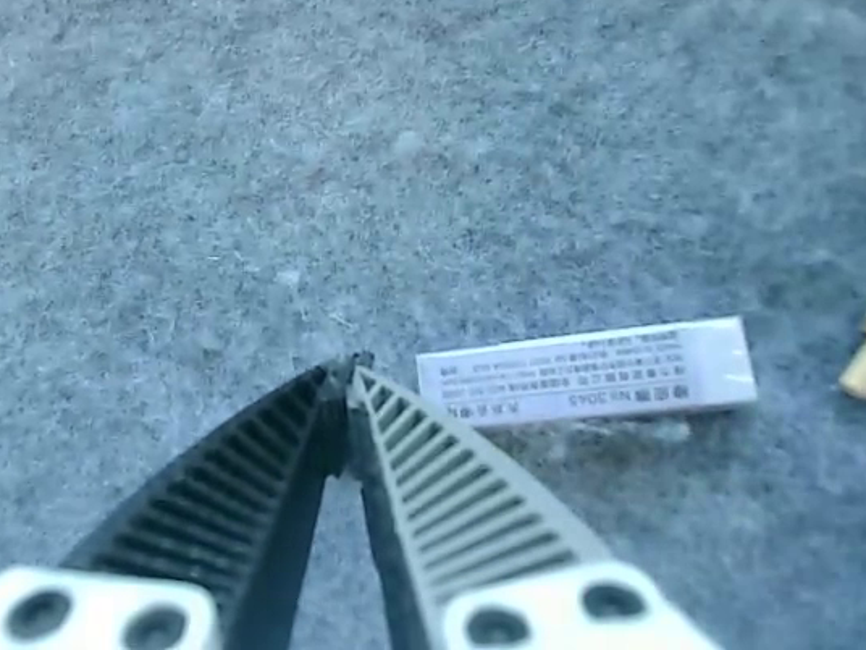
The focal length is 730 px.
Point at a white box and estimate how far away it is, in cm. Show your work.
Location: (588, 372)
Opposite edges: (581, 334), (590, 418)
Span in the image = sqrt((590 - 581)^2 + (418 - 334)^2) = 84 px
True span ≈ 1.5 cm
Depth = focal length * true span / span in the image = 730 * 1.5 / 84 = 13.0 cm
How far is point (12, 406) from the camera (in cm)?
18.6
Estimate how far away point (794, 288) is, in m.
0.142
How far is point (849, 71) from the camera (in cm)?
14.8
